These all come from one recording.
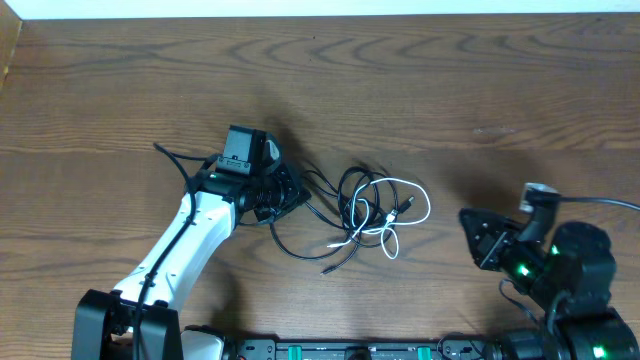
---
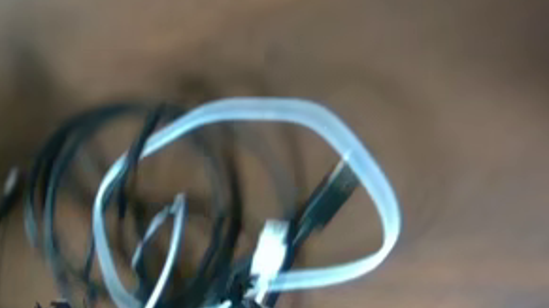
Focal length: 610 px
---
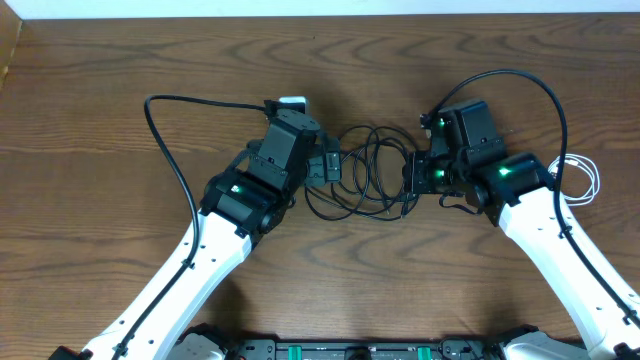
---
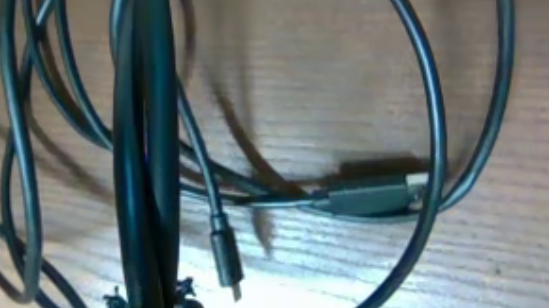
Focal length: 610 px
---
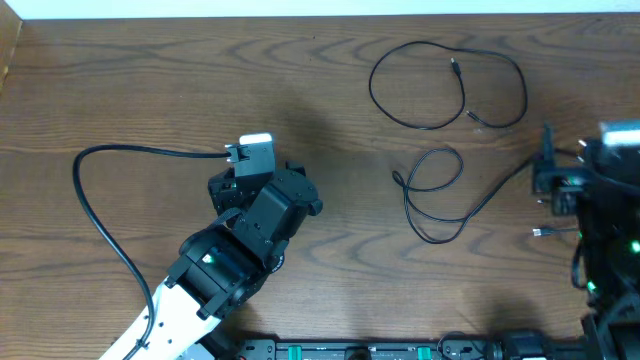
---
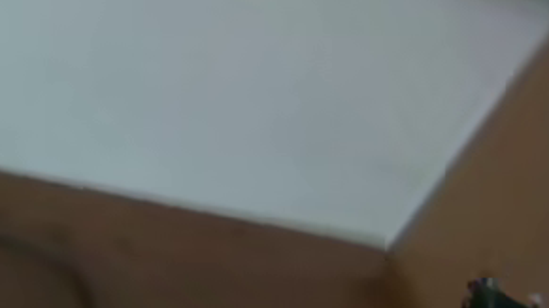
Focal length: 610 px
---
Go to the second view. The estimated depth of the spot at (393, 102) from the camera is 324 millimeters.
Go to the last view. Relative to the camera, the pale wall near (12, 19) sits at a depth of 552 millimeters.
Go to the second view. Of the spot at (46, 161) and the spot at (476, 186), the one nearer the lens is the spot at (476, 186).
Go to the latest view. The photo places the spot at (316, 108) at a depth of 719 millimeters.
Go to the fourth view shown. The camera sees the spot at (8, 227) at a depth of 274 millimeters.
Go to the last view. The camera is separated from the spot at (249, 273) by 730 millimeters.
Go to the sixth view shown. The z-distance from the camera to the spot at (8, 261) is 571 millimeters.
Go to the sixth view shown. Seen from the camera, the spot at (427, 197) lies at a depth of 851 millimeters.
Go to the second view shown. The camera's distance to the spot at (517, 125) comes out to 295 millimeters.
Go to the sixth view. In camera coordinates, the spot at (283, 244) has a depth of 801 millimeters.
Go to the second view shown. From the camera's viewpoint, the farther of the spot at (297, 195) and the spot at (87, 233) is the spot at (87, 233).
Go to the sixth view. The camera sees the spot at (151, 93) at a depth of 647 millimeters.
